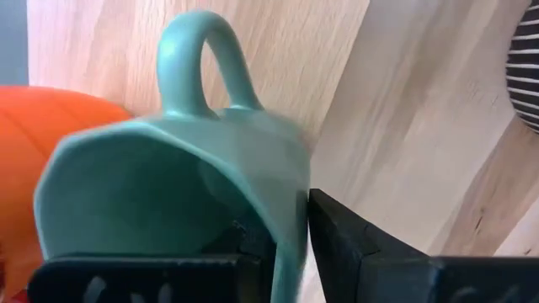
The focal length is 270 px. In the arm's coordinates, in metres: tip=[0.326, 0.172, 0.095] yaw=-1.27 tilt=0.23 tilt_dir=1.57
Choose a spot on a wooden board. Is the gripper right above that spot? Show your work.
Wooden board: pixel (94, 36)
Spot straight below the gripper: (315, 142)
Gap right in the picture ≈ -0.134 m
Gap up in the picture ≈ 0.073 m
Picture right, in the arm's axes = (cos(yaw), sin(yaw)) = (cos(-1.27), sin(-1.27)) = (0.296, -0.955)
Picture up, in the arm's axes = (-sin(yaw), cos(yaw)) = (0.955, 0.296)
Move = gap right × picture right + gap up × picture up = -0.134 × (0.296, -0.955) + 0.073 × (0.955, 0.296) = (0.030, 0.150) m
Goal = tip + move = (0.326, 0.172) + (0.030, 0.150) = (0.356, 0.322) m
Length of the move = √(0.030² + 0.150²) = 0.153 m
Lined up (within 0.02 m)? 0.153 ≥ 0.02, so no
